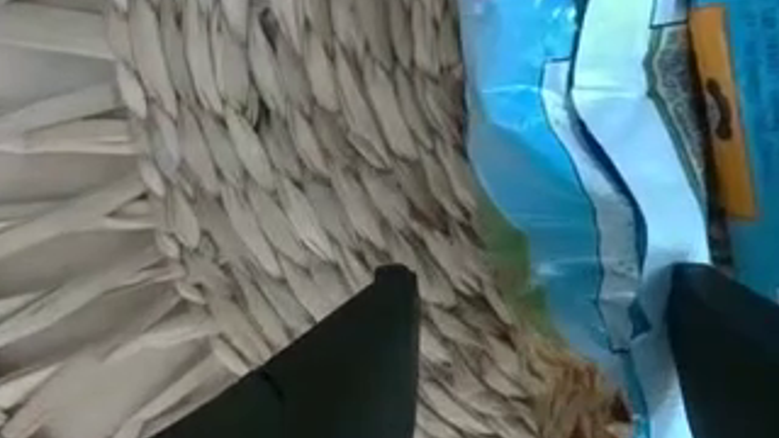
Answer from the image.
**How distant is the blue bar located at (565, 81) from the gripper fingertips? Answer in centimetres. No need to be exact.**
3

